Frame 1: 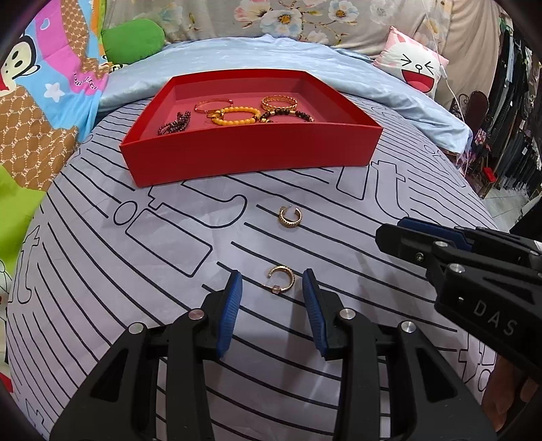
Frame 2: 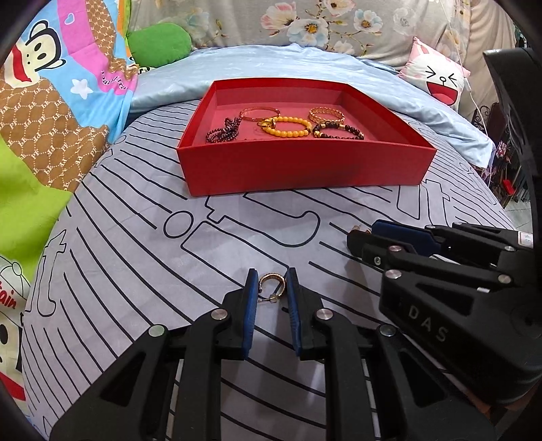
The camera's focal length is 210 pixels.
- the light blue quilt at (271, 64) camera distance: 456 mm
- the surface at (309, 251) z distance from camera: 142 mm
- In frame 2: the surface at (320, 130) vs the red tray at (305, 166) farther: the surface at (320, 130)
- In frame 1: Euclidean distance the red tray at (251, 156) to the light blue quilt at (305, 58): 590 mm
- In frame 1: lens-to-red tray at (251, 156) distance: 171 mm
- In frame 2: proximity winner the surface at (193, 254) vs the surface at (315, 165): the surface at (193, 254)
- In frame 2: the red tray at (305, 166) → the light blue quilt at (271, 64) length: 485 mm
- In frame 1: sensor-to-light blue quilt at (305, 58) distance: 513 mm
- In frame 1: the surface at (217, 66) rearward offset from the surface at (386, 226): 242 mm
